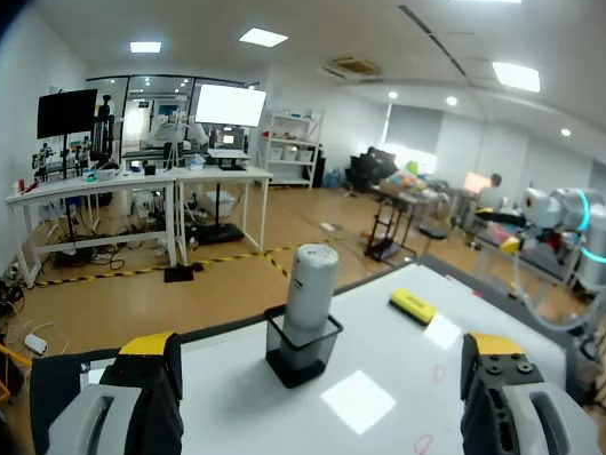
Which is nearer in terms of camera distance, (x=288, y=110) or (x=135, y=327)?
(x=135, y=327)

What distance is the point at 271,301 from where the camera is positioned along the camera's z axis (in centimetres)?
166.2

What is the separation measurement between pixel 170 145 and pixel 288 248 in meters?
1.811

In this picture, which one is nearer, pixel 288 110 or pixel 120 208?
pixel 120 208

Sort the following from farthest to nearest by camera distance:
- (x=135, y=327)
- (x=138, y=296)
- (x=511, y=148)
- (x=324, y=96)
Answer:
(x=324, y=96) → (x=511, y=148) → (x=138, y=296) → (x=135, y=327)

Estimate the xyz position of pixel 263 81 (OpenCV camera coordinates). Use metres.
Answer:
(-0.874, -3.007, 4.325)

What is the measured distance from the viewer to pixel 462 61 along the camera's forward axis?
2.054m

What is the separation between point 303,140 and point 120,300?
4.552 meters

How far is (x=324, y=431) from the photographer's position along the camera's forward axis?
224 millimetres

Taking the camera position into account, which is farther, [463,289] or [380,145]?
[380,145]

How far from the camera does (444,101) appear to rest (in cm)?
367.6

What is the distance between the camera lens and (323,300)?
25.5 centimetres

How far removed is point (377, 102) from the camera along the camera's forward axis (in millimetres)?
5390

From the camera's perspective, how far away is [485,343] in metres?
0.068

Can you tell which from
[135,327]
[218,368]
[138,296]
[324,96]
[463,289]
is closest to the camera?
[218,368]

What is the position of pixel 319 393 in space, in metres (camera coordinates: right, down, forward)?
(0.018, 0.234, 0.282)

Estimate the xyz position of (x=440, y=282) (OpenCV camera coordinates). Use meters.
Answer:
(0.400, 0.163, 0.614)

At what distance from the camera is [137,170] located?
153.3 cm

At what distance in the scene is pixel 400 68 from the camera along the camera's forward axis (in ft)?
10.162

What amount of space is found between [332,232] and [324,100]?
11.377 feet

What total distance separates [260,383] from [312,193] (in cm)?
460.1

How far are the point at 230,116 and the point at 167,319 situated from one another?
1724 millimetres

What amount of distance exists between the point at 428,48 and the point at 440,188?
107.37 inches
